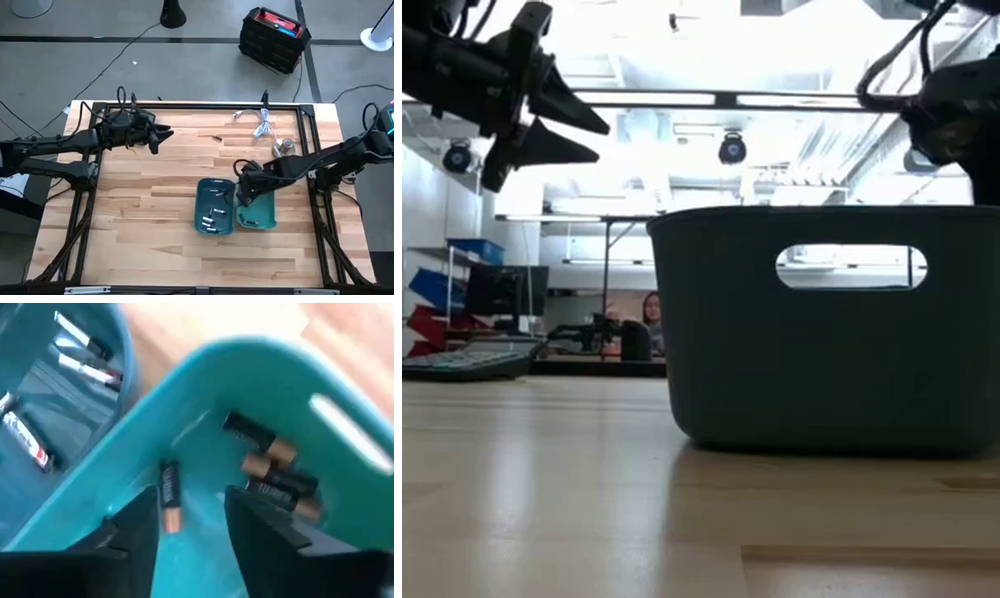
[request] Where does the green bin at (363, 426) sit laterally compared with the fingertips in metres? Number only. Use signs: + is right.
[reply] 0.07
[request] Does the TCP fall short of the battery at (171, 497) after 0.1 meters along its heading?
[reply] No
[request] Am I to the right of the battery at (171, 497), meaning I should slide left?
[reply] Yes
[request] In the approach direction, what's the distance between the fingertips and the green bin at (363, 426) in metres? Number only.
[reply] 0.01
